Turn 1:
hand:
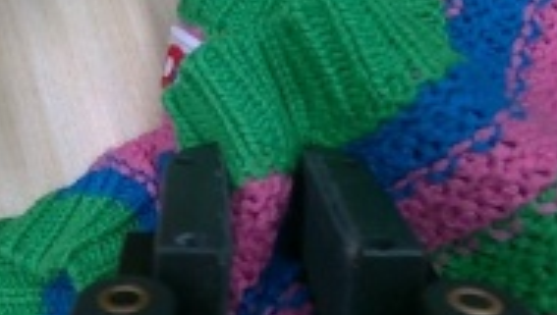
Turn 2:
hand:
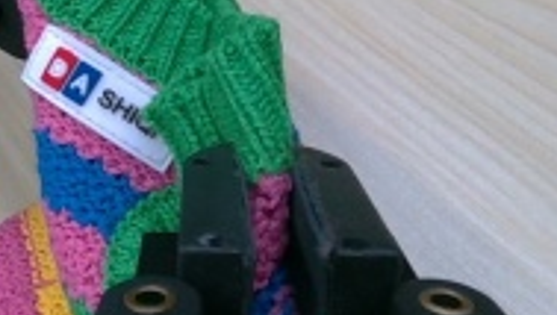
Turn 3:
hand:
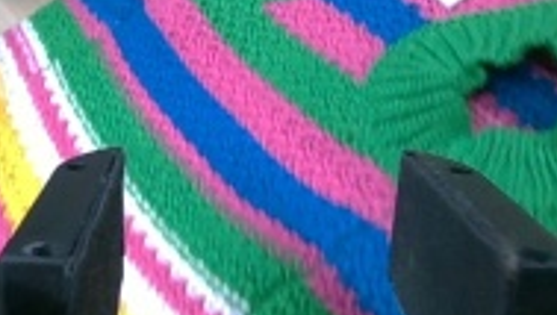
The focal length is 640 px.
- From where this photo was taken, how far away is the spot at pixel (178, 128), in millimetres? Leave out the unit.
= 172
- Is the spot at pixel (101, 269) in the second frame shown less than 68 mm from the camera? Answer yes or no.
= no
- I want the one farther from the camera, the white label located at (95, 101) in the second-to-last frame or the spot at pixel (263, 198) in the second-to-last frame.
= white label located at (95, 101) in the second-to-last frame
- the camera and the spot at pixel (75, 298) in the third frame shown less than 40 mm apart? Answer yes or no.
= no
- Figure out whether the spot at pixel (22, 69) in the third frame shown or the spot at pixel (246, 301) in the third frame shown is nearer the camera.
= spot at pixel (246, 301) in the third frame shown
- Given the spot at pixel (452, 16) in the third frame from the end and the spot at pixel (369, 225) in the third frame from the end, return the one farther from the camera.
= spot at pixel (452, 16) in the third frame from the end
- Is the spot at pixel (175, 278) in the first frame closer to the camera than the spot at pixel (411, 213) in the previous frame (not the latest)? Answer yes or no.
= yes
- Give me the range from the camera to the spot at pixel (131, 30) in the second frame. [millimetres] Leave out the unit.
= 124
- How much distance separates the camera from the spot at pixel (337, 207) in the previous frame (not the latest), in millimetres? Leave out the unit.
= 86
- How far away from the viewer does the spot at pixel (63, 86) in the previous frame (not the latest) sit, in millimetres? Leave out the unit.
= 125
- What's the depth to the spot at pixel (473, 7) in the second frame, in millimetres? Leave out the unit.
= 246
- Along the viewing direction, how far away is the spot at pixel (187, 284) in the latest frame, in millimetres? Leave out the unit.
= 146
